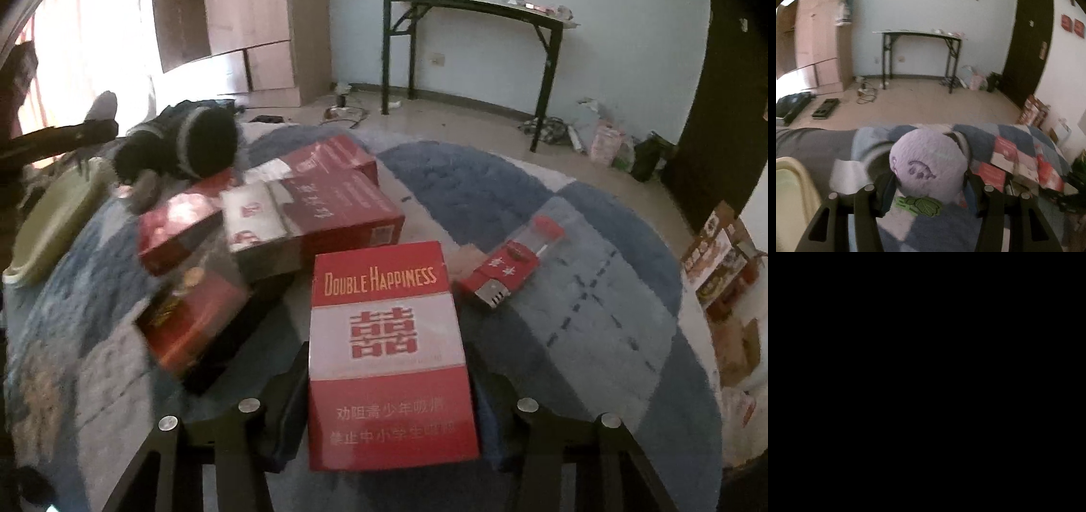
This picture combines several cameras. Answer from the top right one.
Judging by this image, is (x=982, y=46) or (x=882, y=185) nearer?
(x=882, y=185)

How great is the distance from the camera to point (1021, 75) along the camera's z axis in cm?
162.0

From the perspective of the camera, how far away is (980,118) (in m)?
1.393

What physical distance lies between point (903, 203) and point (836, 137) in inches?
10.53

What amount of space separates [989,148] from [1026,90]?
76.54 inches

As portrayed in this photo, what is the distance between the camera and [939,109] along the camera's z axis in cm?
139.9

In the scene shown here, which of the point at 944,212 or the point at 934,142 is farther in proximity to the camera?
the point at 944,212

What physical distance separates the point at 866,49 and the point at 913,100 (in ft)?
3.713

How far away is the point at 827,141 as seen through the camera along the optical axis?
0.244 metres

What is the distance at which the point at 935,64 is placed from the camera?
1894 millimetres

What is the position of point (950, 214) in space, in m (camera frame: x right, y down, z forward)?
(0.032, 0.143, 0.173)

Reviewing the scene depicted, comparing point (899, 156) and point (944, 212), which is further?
point (944, 212)

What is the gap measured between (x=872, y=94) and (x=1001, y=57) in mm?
2220

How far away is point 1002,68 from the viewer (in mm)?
2068

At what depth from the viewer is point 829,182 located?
0.587 feet

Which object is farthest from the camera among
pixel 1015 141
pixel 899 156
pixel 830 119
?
pixel 830 119

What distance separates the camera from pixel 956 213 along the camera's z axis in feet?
0.573

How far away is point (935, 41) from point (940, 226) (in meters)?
2.050

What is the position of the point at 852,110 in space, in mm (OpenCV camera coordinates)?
(-789, -162, 1142)

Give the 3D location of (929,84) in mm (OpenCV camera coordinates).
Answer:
(-25, -618, 1883)

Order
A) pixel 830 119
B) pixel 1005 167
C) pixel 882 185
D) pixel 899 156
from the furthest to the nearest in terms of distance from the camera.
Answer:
pixel 830 119 > pixel 1005 167 > pixel 899 156 > pixel 882 185

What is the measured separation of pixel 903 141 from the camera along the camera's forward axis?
10.4 centimetres

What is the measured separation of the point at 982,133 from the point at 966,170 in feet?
0.821
